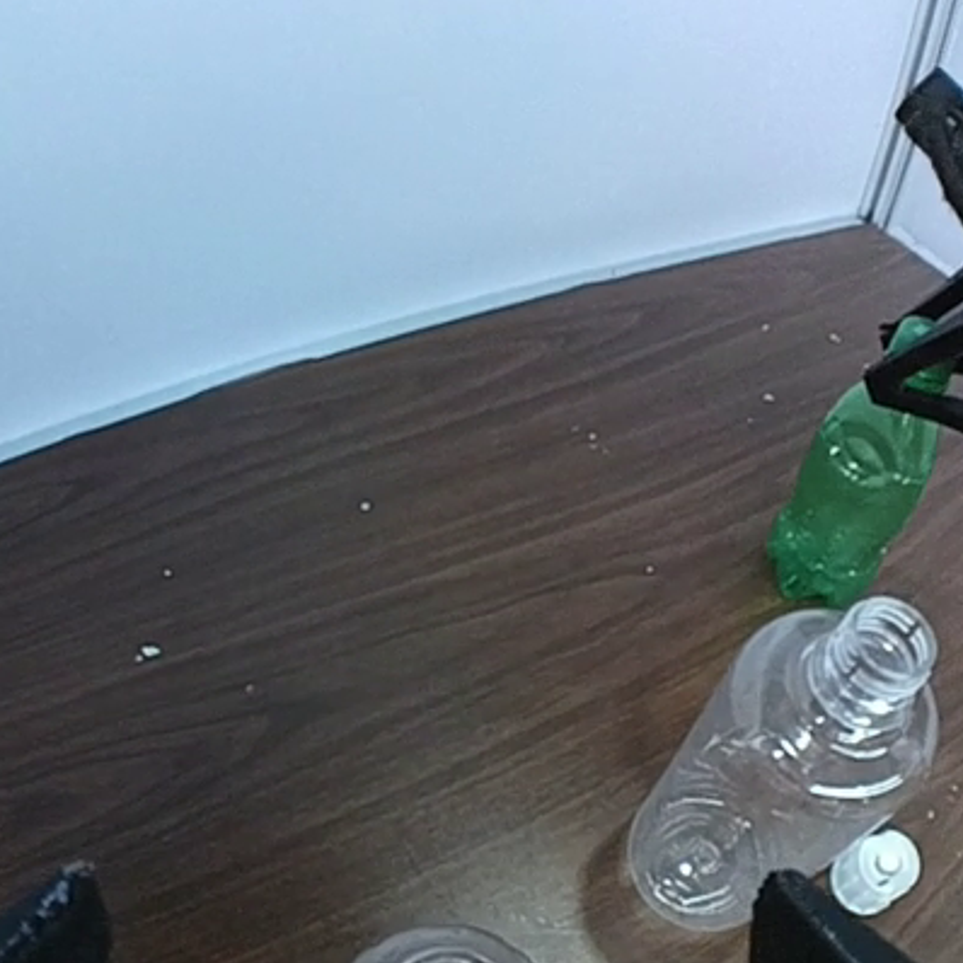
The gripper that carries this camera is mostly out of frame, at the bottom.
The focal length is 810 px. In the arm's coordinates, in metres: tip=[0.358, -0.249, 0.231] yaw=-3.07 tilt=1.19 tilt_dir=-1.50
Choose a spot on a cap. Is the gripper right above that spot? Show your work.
Cap: pixel (874, 872)
Where the gripper would land: below the image
Error right in the image ≈ 0.187 m
Error up in the image ≈ 0.058 m
Image right, in the arm's axes = (cos(yaw), sin(yaw)) = (cos(-3.07), sin(-3.07)) = (-0.997, -0.072)
Image up, in the arm's axes = (-sin(yaw), cos(yaw)) = (0.072, -0.997)
Move = error right × image right + error up × image up = 0.187 × (-0.997, -0.072) + 0.058 × (0.072, -0.997) = (-0.182, -0.071) m
Goal = tip + move = (0.358, -0.249) + (-0.182, -0.071) = (0.176, -0.320) m
Distance to move = √((-0.182)² + (-0.071)²) = 0.195 m
Lined up (within 0.02 m)? 0.195 ≥ 0.02, so no
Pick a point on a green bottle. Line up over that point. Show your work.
Green bottle: pixel (869, 460)
Where the gripper would land: below the image
Error right in the image ≈ 0.197 m
Error up in the image ≈ 0.212 m
Image right, in the arm's axes = (cos(yaw), sin(yaw)) = (cos(-3.07), sin(-3.07)) = (-0.997, -0.072)
Image up, in the arm's axes = (-sin(yaw), cos(yaw)) = (0.072, -0.997)
Move = error right × image right + error up × image up = 0.197 × (-0.997, -0.072) + 0.212 × (0.072, -0.997) = (-0.181, -0.226) m
Goal = tip + move = (0.358, -0.249) + (-0.181, -0.226) = (0.177, -0.475) m
Distance to move = √((-0.181)² + (-0.226)²) = 0.290 m
Lined up to begin with (within 0.02 m)? 0.290 ≥ 0.02, so no
